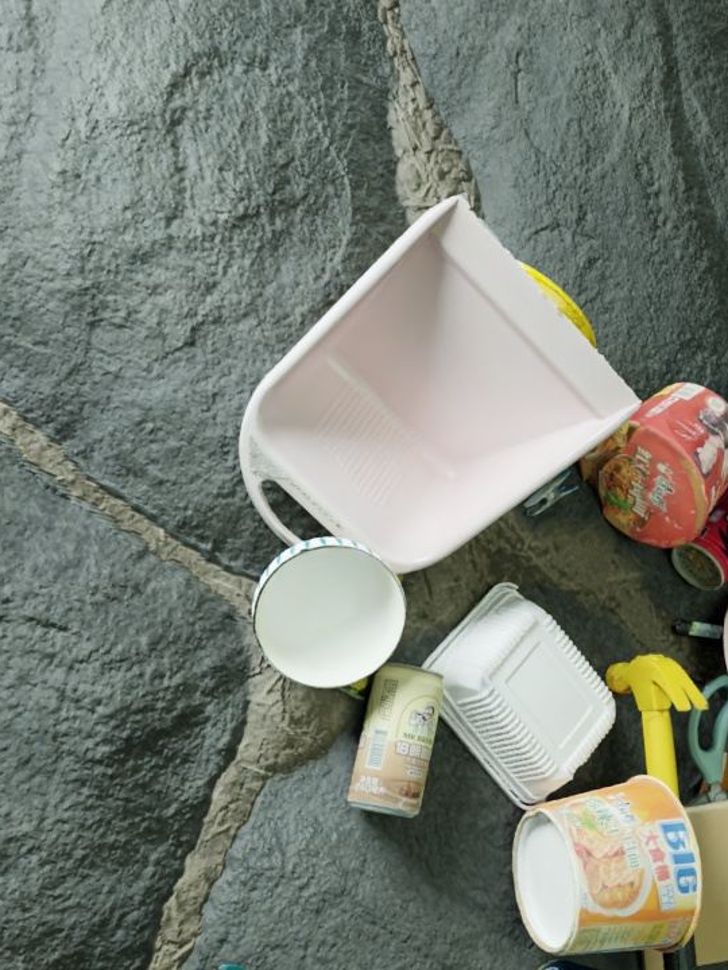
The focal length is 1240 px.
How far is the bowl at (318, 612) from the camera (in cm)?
96.7
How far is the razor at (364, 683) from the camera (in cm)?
102.2
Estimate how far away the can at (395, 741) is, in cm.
100.0
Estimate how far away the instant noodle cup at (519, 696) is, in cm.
108.2
